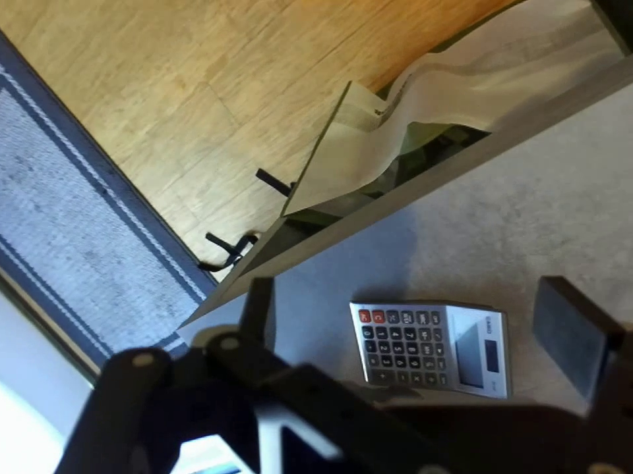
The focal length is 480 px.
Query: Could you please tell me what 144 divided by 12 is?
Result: 12
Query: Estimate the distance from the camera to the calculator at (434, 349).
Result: Maybe 46 centimeters.
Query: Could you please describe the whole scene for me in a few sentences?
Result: A calculator rests on a mottled grey-brown surface, with black gripper parts in the foreground. Beside the surface, pale crumpled material can be seen above a wooden floor. A blue-grey mat with dark borders lies on the left.
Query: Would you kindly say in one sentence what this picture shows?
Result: It shows a view from above of a calculator on a mottled grey-brown surface, with dark gripper parts along the bottom edge and a wooden floor beyond.
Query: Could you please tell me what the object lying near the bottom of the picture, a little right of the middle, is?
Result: It is a silver calculator with dark keys and two red ones.
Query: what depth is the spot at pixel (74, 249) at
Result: Close to 168 centimeters.
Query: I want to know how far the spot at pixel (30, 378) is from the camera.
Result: Looks like 171 centimeters.
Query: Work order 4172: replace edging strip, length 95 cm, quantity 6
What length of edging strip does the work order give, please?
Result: 95 cm
